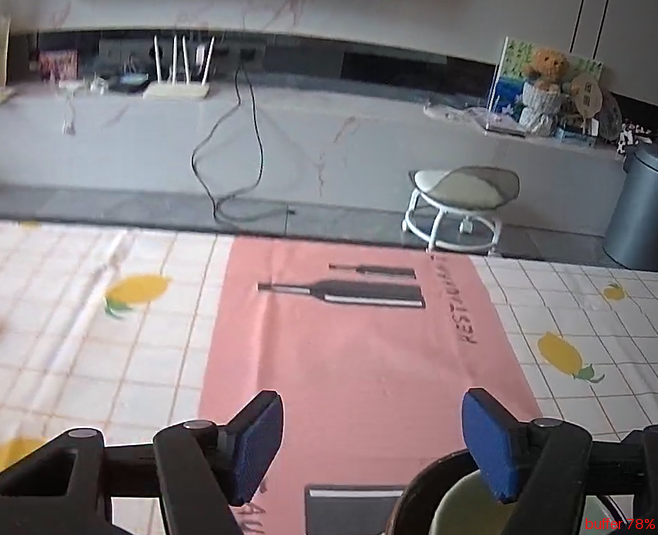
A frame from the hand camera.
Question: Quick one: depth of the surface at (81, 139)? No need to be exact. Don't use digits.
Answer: One hundred forty-seven centimetres.

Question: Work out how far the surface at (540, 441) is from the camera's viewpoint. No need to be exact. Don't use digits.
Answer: Ten centimetres.

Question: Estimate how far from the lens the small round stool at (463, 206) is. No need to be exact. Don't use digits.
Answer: One hundred thirty-five centimetres.

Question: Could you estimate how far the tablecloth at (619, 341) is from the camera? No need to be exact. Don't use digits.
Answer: Fifty-two centimetres.

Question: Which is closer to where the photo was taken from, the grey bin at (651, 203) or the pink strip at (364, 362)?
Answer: The pink strip.

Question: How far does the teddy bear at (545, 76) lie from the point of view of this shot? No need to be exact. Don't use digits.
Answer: One hundred fifty-five centimetres.

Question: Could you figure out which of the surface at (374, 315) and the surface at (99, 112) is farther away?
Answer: The surface at (99, 112).

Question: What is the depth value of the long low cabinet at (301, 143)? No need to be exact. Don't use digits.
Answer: One hundred fifty-one centimetres.

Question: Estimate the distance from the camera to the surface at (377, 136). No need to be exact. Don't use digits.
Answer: One hundred fifty-one centimetres.

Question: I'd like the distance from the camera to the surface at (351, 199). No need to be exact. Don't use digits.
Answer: One hundred sixty centimetres.

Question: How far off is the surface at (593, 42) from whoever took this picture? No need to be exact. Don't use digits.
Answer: One hundred fifty-six centimetres.

